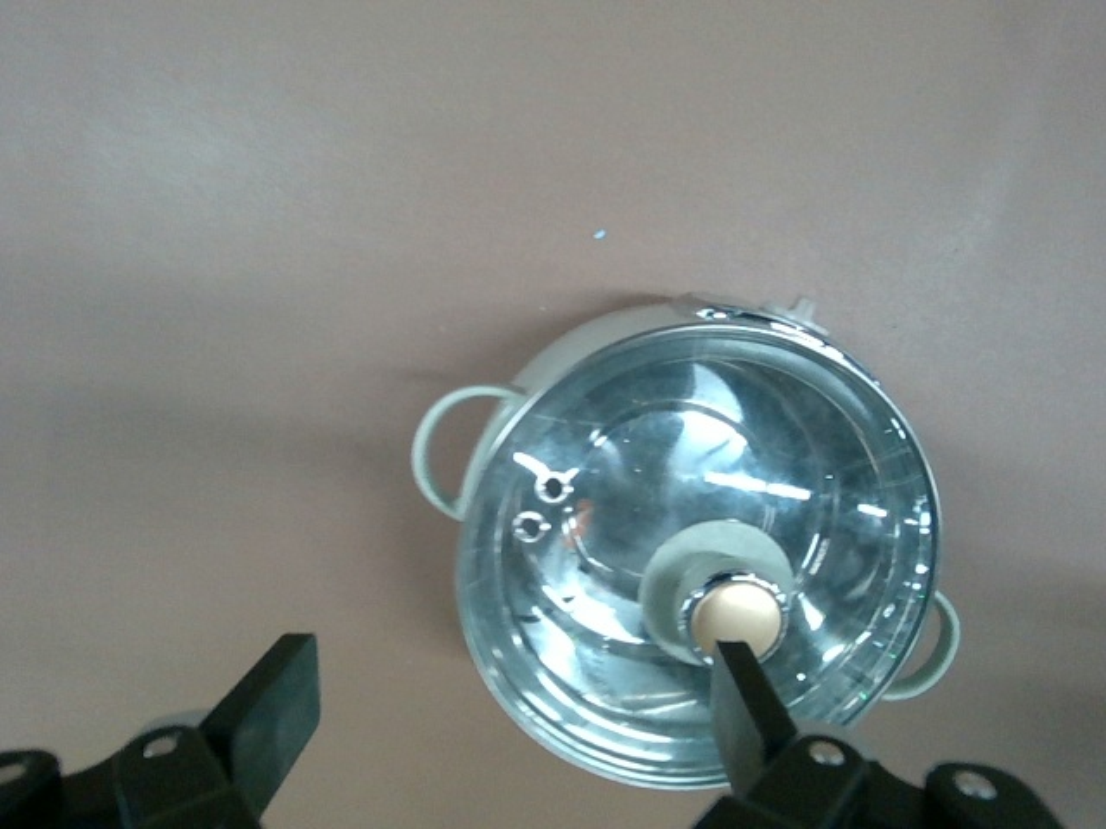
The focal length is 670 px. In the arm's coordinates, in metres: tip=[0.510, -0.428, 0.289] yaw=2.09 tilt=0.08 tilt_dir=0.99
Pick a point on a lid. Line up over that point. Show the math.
Lid: at (750, 496)
Going straight down, the gripper lands at: (524, 494)
Gap right in the picture ≈ 0.134 m
Gap up in the picture ≈ -0.024 m
Picture right, in the arm's axes = (cos(yaw), sin(yaw)) = (cos(2.09), sin(2.09)) = (-0.496, 0.868)
Picture up, in the arm's axes = (-sin(yaw), cos(yaw)) = (-0.868, -0.496)
Move = gap right × picture right + gap up × picture up = 0.134 × (-0.496, 0.868) + (-0.024) × (-0.868, -0.496) = (-0.046, 0.128) m
Target = tip + move = (0.510, -0.428) + (-0.046, 0.128) = (0.464, -0.300) m
Length of the move = √((-0.046)² + 0.128²) = 0.136 m
Lined up already (within 0.02 m)? 0.136 ≥ 0.02, so no
